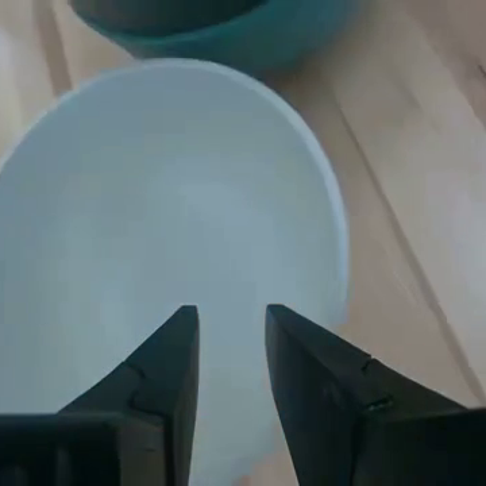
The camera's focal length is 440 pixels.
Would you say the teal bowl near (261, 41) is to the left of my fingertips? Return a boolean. false
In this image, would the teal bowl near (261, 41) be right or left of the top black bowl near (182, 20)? right
